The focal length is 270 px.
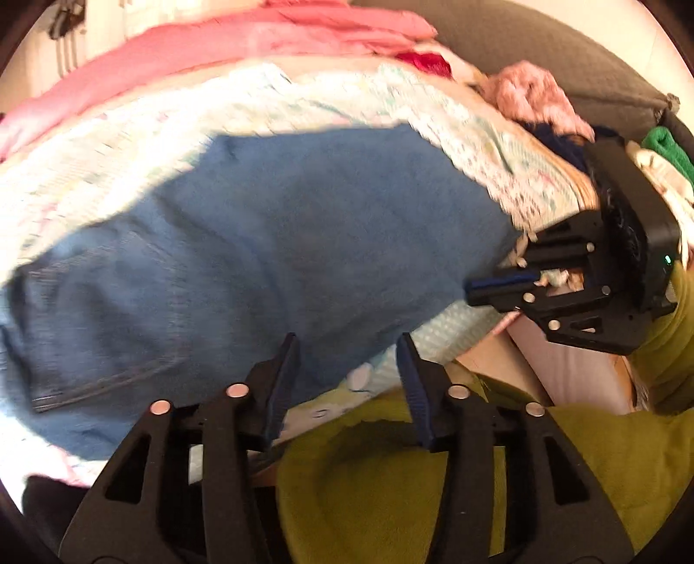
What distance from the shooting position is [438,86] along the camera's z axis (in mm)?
641

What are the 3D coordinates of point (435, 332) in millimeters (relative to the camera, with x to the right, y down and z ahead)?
(64, 40, 181)

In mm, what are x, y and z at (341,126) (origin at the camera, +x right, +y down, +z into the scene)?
(-7, -175, 278)

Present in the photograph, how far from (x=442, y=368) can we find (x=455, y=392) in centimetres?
1.6

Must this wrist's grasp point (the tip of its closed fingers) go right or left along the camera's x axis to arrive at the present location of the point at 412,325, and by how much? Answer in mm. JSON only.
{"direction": "right", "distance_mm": 43}

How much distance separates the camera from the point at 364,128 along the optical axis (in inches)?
11.30

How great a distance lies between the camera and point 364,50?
76.4 centimetres

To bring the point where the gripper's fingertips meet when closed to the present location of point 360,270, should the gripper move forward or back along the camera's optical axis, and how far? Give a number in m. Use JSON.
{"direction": "forward", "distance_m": 0.041}

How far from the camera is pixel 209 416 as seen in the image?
62 mm

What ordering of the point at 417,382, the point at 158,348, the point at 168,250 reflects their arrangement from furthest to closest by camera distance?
the point at 168,250 > the point at 158,348 > the point at 417,382

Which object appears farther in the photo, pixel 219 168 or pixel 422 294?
pixel 219 168

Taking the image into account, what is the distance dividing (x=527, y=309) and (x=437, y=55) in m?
1.148

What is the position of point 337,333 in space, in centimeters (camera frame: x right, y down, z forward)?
(-0.5, 3.3, 15.1)

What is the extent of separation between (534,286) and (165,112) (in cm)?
50.8

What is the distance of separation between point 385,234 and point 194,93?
0.427 m

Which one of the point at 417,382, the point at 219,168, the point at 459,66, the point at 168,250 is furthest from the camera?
the point at 459,66

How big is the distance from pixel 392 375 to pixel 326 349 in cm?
5.8

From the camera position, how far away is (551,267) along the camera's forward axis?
16.4cm

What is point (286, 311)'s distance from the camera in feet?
0.491

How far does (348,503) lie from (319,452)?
4.8cm

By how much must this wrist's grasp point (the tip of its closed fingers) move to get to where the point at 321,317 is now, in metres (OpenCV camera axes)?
(-0.015, -0.011, 0.022)

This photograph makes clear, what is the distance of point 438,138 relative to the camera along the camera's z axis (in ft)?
0.979

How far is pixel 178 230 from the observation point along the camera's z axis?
0.161 m

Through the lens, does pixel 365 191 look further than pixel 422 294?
Yes

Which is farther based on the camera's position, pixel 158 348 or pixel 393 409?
pixel 393 409

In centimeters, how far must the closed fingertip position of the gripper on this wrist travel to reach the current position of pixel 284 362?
4.2

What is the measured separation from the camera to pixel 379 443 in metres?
0.193
